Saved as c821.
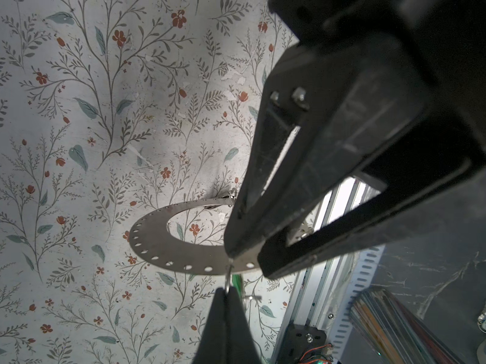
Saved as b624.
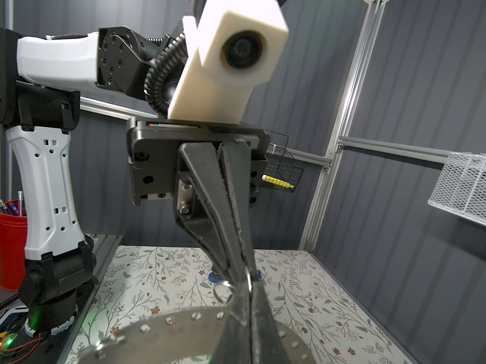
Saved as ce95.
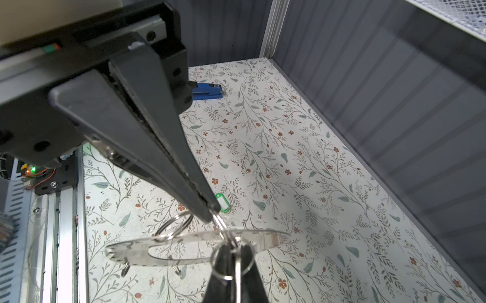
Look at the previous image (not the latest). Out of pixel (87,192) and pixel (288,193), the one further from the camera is pixel (288,193).
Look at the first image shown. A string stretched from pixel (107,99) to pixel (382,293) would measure 49.6 centimetres.
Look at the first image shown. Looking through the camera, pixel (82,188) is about 26.2 centimetres away.
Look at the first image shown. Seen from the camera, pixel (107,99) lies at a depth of 24.7 centimetres.
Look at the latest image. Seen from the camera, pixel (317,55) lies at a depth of 66.9 centimetres.
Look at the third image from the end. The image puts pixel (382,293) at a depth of 35.8 centimetres.
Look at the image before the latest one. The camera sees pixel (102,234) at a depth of 69.0 centimetres.
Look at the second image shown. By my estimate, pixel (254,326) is 6.8 centimetres from the camera.
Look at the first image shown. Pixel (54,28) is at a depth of 22.2 centimetres.
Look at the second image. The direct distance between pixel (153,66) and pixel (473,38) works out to 73.4 centimetres.
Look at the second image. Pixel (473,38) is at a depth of 46.5 centimetres.
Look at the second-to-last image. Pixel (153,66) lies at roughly 18.4 centimetres from the camera.
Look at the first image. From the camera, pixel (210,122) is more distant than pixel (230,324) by 20.3 centimetres.
